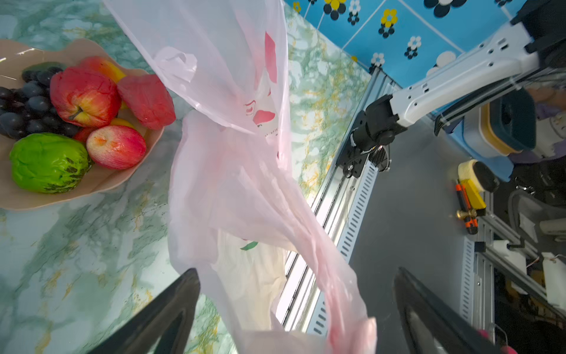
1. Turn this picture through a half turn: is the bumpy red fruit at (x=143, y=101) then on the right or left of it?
right
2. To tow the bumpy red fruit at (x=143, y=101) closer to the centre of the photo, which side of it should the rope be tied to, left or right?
right
